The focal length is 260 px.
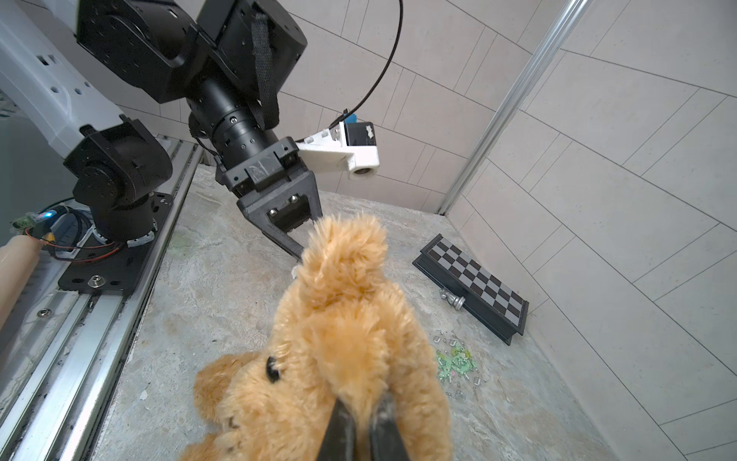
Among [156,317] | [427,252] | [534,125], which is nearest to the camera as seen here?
[156,317]

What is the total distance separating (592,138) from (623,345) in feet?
1.25

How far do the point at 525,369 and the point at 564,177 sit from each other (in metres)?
0.40

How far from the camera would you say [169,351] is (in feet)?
0.99

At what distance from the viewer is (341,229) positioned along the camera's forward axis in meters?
0.11

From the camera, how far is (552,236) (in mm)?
583

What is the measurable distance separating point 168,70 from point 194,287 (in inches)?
10.11

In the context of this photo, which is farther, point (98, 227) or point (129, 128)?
point (98, 227)

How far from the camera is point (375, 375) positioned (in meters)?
0.08

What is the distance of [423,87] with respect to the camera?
64.3 centimetres

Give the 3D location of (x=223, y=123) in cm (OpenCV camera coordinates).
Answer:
(-11.8, -10.4, 23.2)

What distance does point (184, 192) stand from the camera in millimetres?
487

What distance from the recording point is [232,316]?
35.9 centimetres

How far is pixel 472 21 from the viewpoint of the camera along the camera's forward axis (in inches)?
22.66

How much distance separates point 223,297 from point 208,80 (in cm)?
25.7

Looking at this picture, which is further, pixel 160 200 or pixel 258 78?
pixel 160 200

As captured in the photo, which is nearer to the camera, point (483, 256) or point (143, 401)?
point (143, 401)

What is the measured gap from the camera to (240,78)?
219 millimetres

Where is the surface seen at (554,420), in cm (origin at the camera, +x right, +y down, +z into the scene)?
(33.9, 27.2, 43.7)

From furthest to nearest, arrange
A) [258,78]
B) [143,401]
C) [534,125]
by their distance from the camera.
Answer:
[534,125]
[143,401]
[258,78]

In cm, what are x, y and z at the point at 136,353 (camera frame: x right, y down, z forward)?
(-24.5, 10.9, 29.0)

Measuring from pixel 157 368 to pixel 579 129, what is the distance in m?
0.84

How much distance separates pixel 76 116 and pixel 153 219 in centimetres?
16.9
